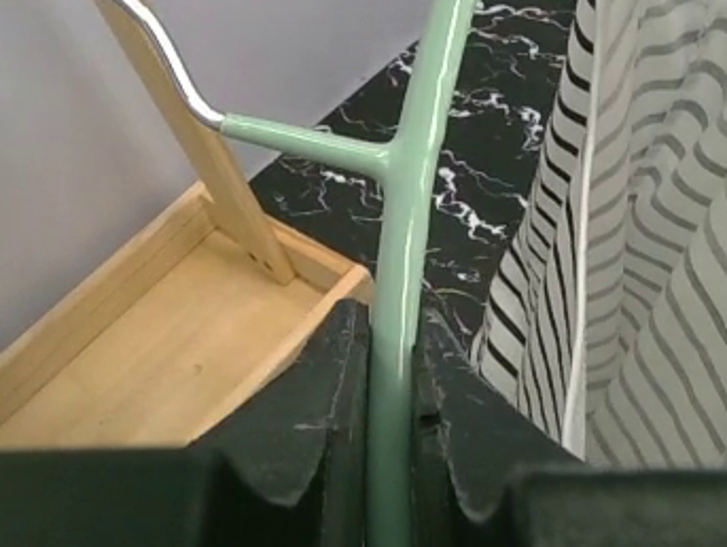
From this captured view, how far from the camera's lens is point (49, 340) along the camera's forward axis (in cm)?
74.9

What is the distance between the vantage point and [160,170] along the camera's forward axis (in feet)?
2.609

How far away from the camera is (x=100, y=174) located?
29.71 inches

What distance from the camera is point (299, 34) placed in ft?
2.769

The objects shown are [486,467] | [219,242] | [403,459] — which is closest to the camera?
[486,467]

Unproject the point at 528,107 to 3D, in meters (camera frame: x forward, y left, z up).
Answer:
(0.817, -0.167, 0.168)

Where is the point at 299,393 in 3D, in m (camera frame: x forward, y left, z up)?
(0.102, 0.008, -0.014)

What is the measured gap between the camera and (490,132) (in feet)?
2.657

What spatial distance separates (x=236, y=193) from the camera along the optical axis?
2.183ft

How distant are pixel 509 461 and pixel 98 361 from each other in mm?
724

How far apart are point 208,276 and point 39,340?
156mm

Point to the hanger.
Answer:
(408, 253)

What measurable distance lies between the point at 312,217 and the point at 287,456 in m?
0.731

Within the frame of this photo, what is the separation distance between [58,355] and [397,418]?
0.698 meters

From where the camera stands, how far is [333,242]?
2.545ft

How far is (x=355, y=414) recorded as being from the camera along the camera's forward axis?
104 millimetres

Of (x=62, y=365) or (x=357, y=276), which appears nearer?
(x=357, y=276)

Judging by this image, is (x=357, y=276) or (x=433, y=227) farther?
(x=433, y=227)
